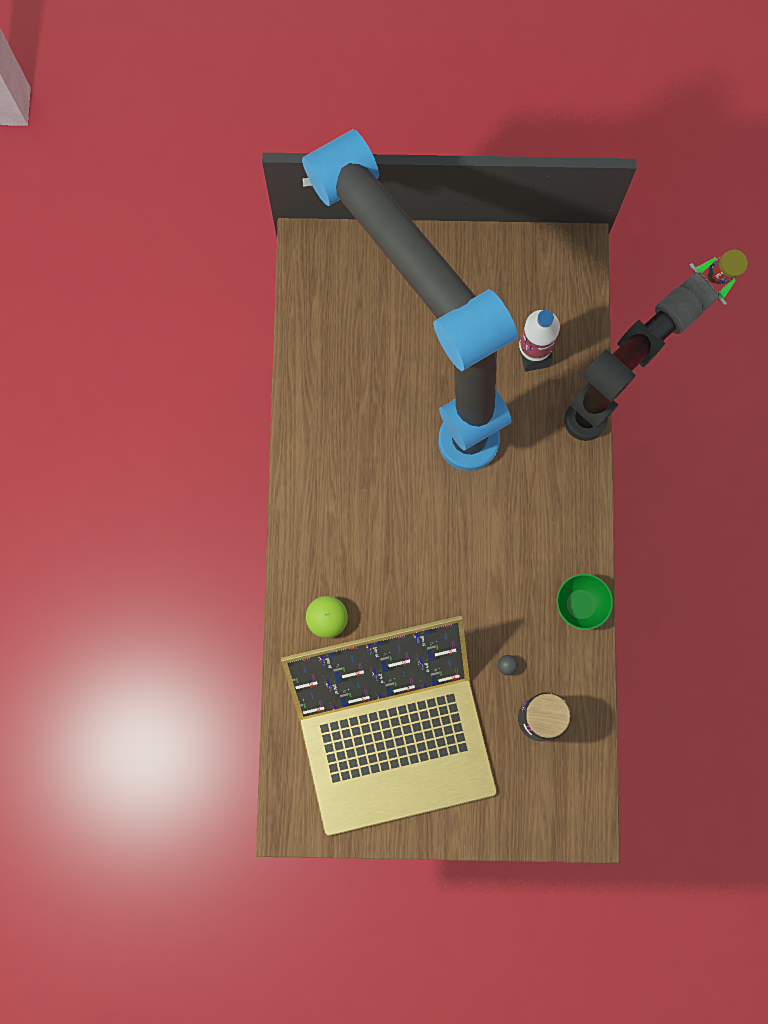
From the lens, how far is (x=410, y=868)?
3354 mm

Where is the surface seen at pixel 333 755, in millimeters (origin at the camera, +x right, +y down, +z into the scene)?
(-96, 461, 2515)

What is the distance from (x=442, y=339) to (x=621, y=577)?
154.5 cm

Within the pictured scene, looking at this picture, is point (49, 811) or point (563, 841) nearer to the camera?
point (563, 841)

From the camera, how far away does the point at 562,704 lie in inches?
95.04

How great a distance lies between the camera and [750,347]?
11.894 feet

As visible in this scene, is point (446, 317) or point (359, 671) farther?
point (359, 671)

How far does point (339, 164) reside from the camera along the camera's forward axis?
7.352 ft

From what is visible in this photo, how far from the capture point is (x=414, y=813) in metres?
2.496

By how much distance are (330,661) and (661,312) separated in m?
0.927

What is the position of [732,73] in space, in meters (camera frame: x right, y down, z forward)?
(0.993, -1.249, 3.785)

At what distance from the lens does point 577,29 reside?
3.811 metres

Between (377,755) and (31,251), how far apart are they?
6.282 ft

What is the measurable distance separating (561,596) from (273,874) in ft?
4.099

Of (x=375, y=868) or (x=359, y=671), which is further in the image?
(x=375, y=868)

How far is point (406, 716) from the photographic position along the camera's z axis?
8.300 feet

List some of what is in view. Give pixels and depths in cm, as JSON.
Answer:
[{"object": "bottle", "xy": [539, 335], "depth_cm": 248.3}]

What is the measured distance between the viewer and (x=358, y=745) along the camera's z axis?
2.519 meters
